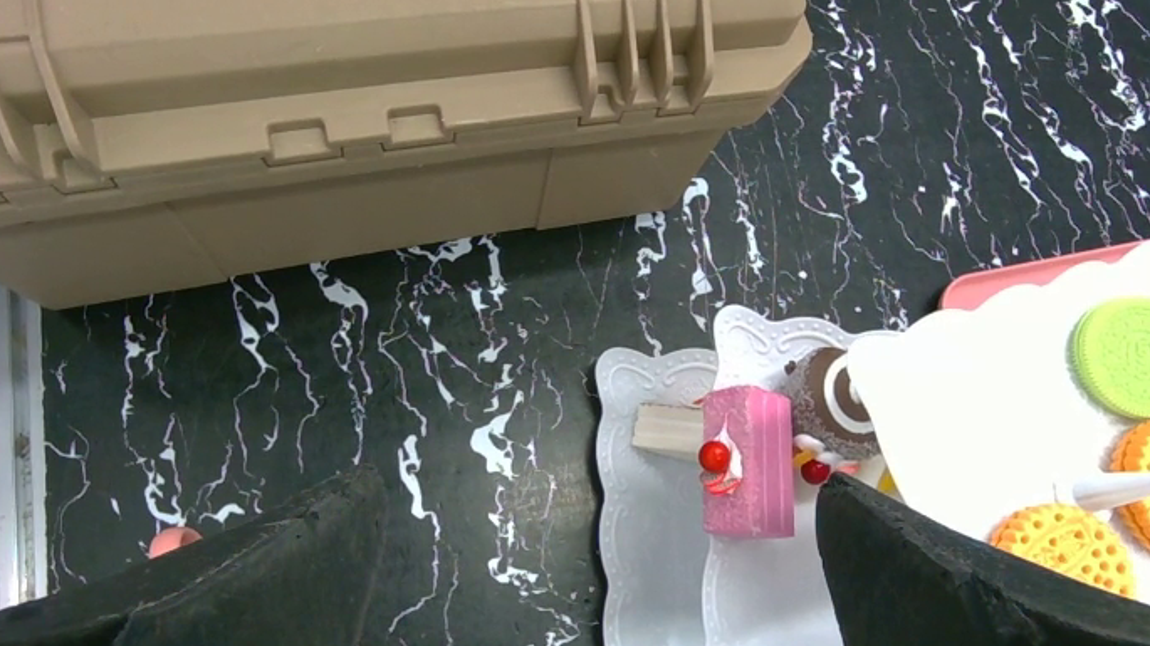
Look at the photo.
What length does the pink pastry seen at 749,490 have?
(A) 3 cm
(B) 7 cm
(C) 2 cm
B
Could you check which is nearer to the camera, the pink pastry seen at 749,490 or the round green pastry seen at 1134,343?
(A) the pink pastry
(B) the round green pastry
B
